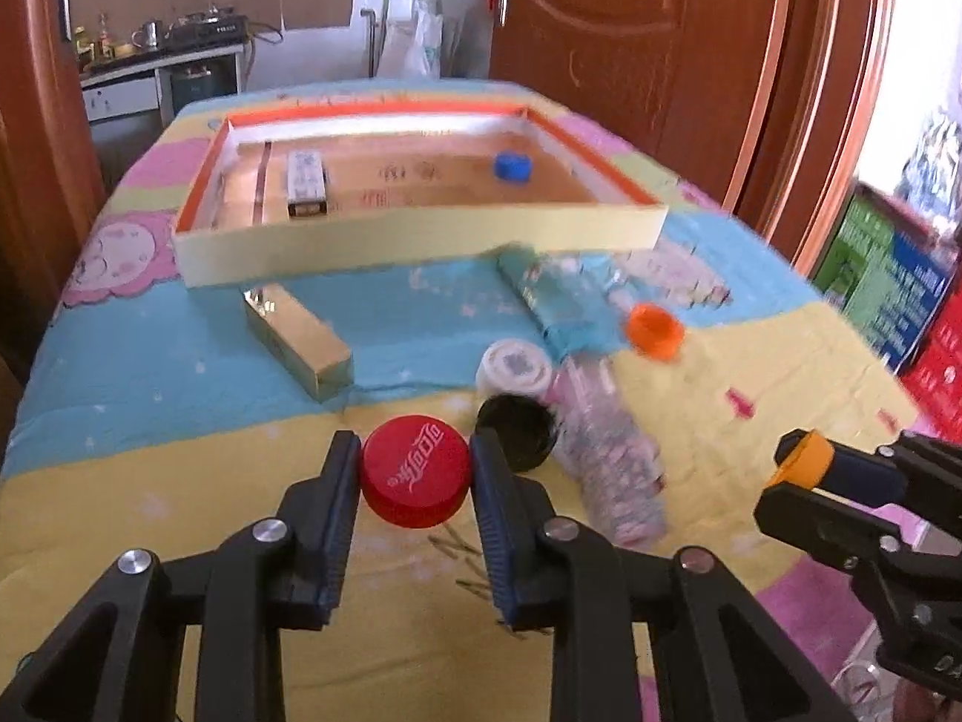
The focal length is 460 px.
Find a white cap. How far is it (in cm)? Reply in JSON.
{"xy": [515, 368], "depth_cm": 17.8}
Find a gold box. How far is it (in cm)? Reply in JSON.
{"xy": [300, 342], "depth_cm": 17.5}
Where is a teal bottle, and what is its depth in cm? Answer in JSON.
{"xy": [559, 301], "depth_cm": 22.4}
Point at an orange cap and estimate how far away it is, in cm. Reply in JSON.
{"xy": [653, 329], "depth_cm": 21.0}
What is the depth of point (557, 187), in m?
0.34
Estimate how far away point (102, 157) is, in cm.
159.3
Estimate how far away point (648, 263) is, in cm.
27.0
